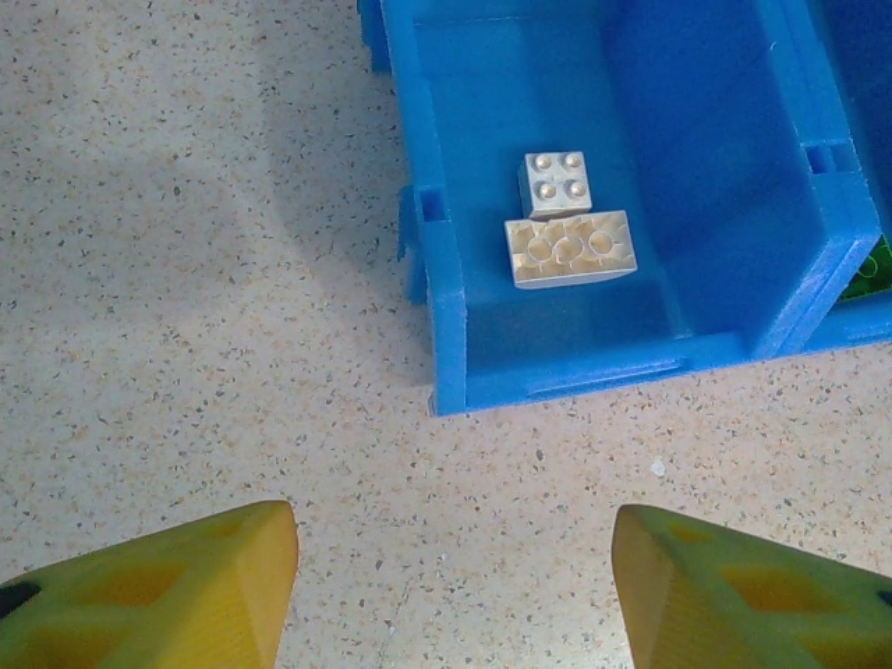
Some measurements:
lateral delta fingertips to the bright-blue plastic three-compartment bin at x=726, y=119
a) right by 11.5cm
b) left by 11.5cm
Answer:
a
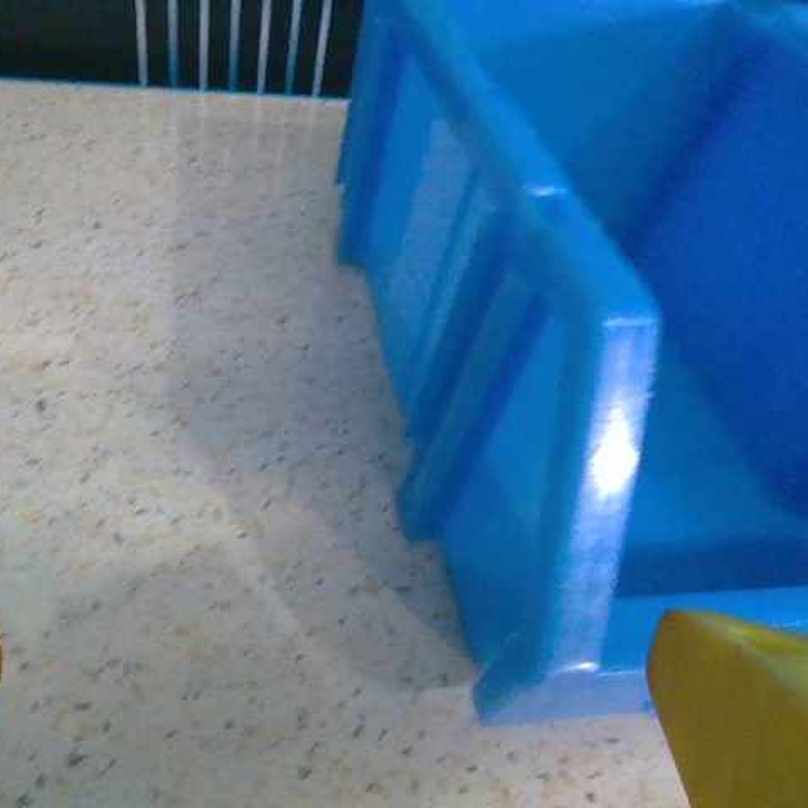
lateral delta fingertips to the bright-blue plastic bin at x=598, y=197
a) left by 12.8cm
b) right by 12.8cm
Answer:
b
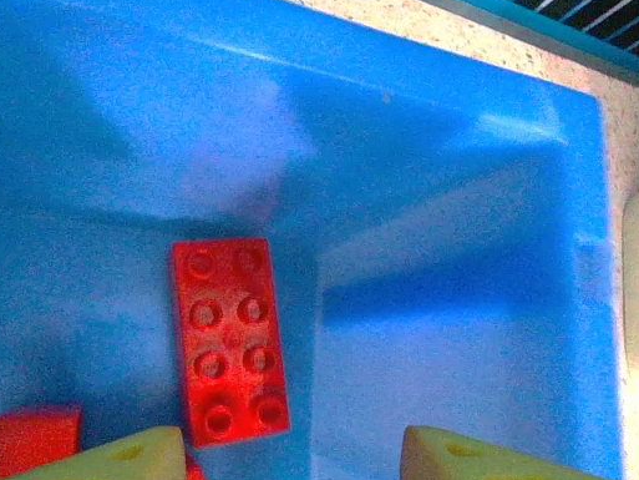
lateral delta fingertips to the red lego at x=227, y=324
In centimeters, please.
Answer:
Left by 2.0cm.
